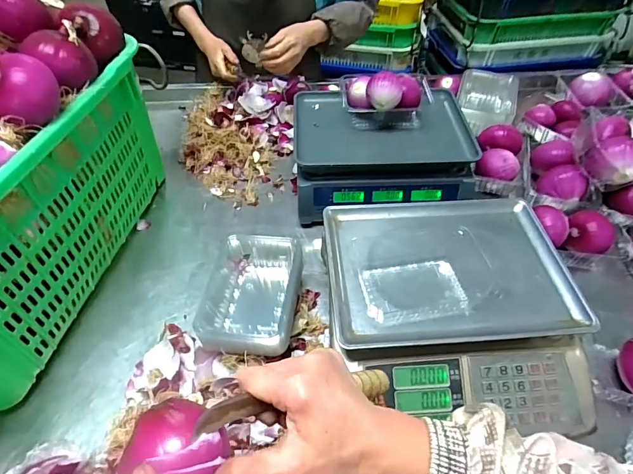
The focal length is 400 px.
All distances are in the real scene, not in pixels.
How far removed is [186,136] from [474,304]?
71.7 cm

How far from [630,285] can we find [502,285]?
36.4cm

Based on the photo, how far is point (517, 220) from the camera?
65.0cm

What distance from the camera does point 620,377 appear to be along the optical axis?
589 millimetres

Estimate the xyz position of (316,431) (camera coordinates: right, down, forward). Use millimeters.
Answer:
(0, 128, 262)

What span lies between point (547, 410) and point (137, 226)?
29.78 inches

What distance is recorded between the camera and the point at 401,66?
60.87 inches

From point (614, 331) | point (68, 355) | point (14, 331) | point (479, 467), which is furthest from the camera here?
point (614, 331)

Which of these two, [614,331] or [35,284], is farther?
[614,331]

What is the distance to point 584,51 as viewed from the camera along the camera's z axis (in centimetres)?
162.0

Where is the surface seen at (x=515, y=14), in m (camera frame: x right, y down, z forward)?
(0.712, -0.799, 1.427)

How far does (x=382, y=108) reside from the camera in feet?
2.408

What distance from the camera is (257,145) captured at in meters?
0.934

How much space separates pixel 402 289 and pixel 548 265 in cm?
21.5

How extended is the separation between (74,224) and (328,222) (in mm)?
382

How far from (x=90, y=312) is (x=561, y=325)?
2.395ft

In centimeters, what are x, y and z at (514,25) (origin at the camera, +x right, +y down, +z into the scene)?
(72.6, -77.5, 145.9)

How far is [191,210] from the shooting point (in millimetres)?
828

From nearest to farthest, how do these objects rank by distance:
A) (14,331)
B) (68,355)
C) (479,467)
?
(479,467), (14,331), (68,355)

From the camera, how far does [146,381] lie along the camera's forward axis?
0.576 metres

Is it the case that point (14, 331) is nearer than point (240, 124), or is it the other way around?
point (14, 331)

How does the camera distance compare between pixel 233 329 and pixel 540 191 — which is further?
pixel 540 191

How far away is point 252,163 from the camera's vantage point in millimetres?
902
